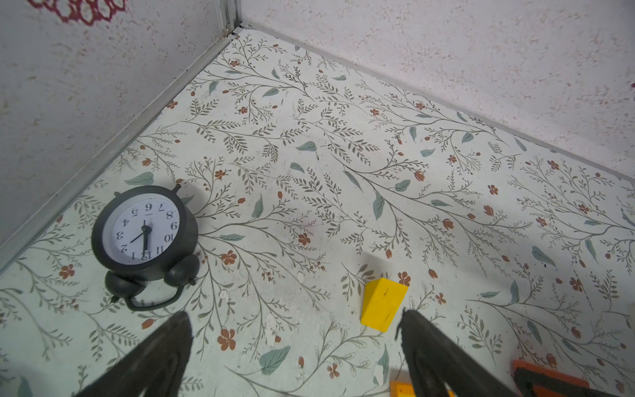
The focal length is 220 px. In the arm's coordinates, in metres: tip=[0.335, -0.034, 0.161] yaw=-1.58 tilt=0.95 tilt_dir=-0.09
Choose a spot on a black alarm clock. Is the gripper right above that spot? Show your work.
Black alarm clock: at (146, 233)
Spot straight below the gripper: (280, 323)
Error right in the picture: about -0.140 m
Error up in the picture: about 0.077 m
Picture right, in the arm's axes = (cos(yaw), sin(yaw)) = (cos(-1.58), sin(-1.58)) = (-0.009, -1.000)
Picture up, in the arm's axes = (-sin(yaw), cos(yaw)) = (1.000, -0.009)
Move = error right * picture right + error up * picture up = -0.140 * (-0.009, -1.000) + 0.077 * (1.000, -0.009) = (0.078, 0.139) m
Target = tip + move = (0.335, -0.034) + (0.078, 0.139) = (0.413, 0.105) m
Distance to move = sqrt(0.078^2 + 0.139^2) = 0.159 m
Lined up (within 0.02 m)? 0.159 >= 0.02, so no
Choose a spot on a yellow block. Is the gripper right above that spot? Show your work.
Yellow block: at (381, 304)
Spot straight below the gripper: (280, 323)
Error right in the picture: about 0.104 m
Error up in the picture: about 0.014 m
Picture right, in the arm's axes = (cos(yaw), sin(yaw)) = (cos(-1.58), sin(-1.58)) = (-0.009, -1.000)
Picture up, in the arm's axes = (-sin(yaw), cos(yaw)) = (1.000, -0.009)
Move = error right * picture right + error up * picture up = 0.104 * (-0.009, -1.000) + 0.014 * (1.000, -0.009) = (0.013, -0.104) m
Target = tip + move = (0.335, -0.034) + (0.013, -0.104) = (0.348, -0.138) m
Distance to move = sqrt(0.013^2 + (-0.104)^2) = 0.105 m
Lined up (within 0.02 m)? 0.105 >= 0.02, so no
